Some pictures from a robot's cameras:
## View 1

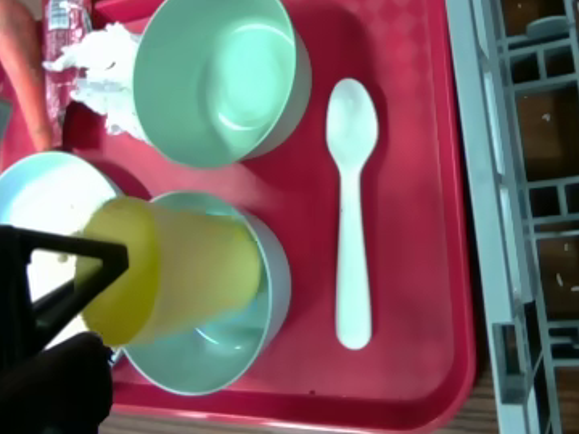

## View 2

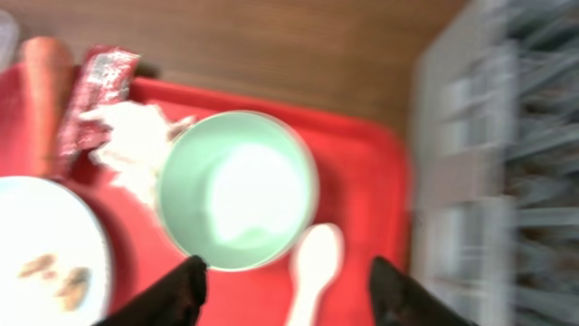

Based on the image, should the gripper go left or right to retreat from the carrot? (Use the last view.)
right
